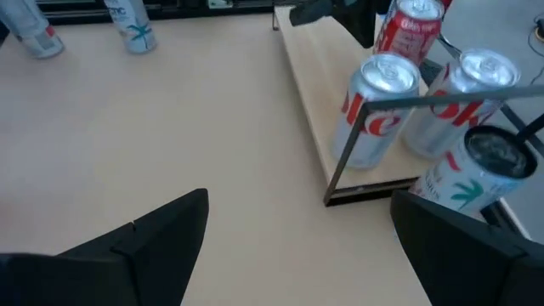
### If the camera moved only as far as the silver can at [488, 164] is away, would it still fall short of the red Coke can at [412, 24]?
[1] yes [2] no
1

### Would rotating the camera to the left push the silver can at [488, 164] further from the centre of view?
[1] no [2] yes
2

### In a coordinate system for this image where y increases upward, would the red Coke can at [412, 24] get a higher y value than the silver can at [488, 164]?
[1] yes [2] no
1

